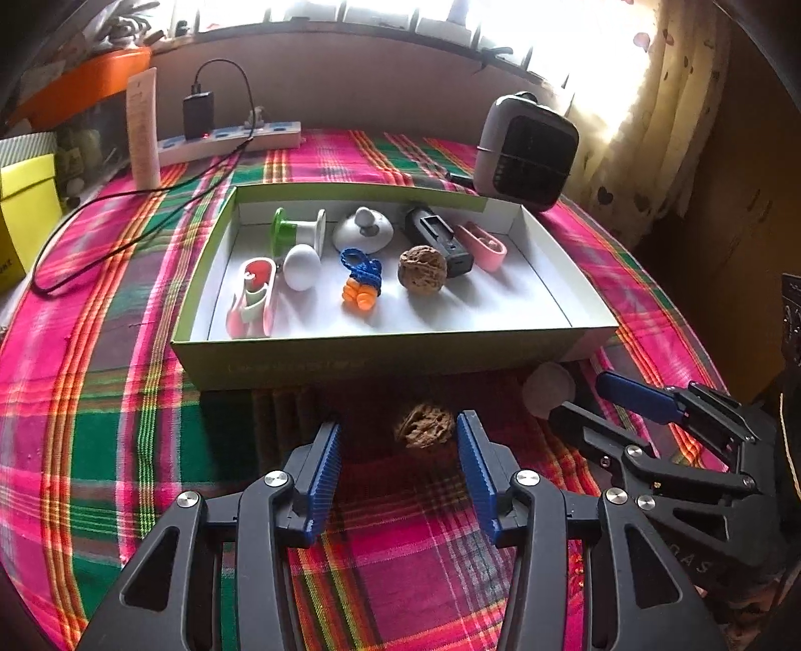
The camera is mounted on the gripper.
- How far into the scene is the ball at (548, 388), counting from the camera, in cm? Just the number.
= 14.7
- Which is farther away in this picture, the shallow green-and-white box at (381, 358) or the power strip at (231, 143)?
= power strip
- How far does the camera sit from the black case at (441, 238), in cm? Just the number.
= 20.3
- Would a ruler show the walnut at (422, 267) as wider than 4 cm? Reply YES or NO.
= NO
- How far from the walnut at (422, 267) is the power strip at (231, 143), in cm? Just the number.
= 34.3
